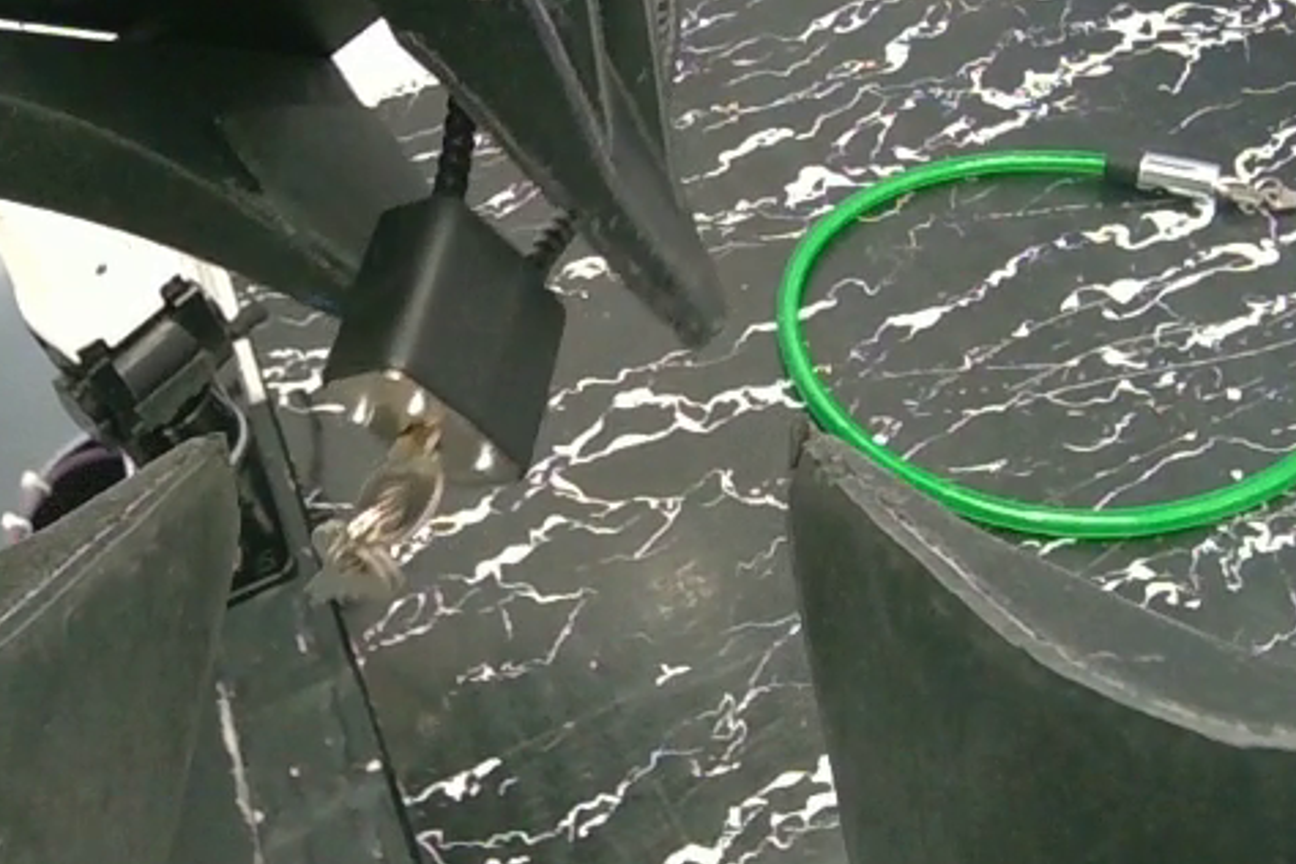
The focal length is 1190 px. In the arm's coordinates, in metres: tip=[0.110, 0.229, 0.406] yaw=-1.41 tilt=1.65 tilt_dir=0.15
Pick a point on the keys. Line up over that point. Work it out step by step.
Keys: at (389, 498)
Going straight down, the gripper lands: below the picture
Offset right in the picture: about -0.015 m
Offset up in the picture: about 0.007 m
Picture right, in the arm's axes = (cos(yaw), sin(yaw)) = (cos(-1.41), sin(-1.41)) = (0.160, -0.987)
Picture up, in the arm's axes = (-sin(yaw), cos(yaw)) = (0.987, 0.160)
Move = offset right * picture right + offset up * picture up = -0.015 * (0.160, -0.987) + 0.007 * (0.987, 0.160) = (0.005, 0.016) m
New position = tip + move = (0.110, 0.229) + (0.005, 0.016) = (0.115, 0.245) m
Distance to move = sqrt(0.005^2 + 0.016^2) = 0.017 m
Lined up before the move (within 0.02 m)? 0.017 < 0.02, so yes
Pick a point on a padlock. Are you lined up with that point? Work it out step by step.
Padlock: at (447, 332)
Going straight down, the gripper lands: below the picture
Offset right in the picture: about -0.003 m
Offset up in the picture: about 0.021 m
Picture right, in the arm's axes = (cos(yaw), sin(yaw)) = (cos(-1.41), sin(-1.41)) = (0.160, -0.987)
Picture up, in the arm's axes = (-sin(yaw), cos(yaw)) = (0.987, 0.160)
Move = offset right * picture right + offset up * picture up = -0.003 * (0.160, -0.987) + 0.021 * (0.987, 0.160) = (0.020, 0.006) m
New position = tip + move = (0.110, 0.229) + (0.020, 0.006) = (0.130, 0.235) m
Distance to move = sqrt(0.020^2 + 0.006^2) = 0.021 m
Lined up (within 0.02 m)? 0.021 >= 0.02, so no
